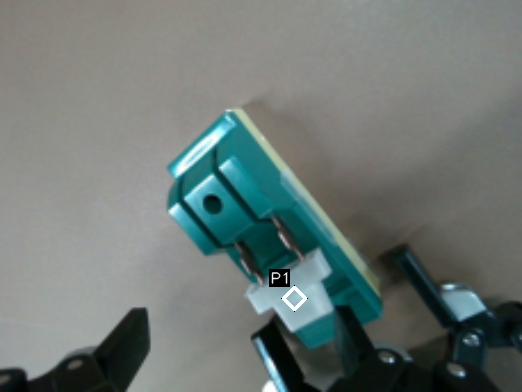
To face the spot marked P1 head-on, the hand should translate 24 mm right and 20 mm up.
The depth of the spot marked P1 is 134 mm.
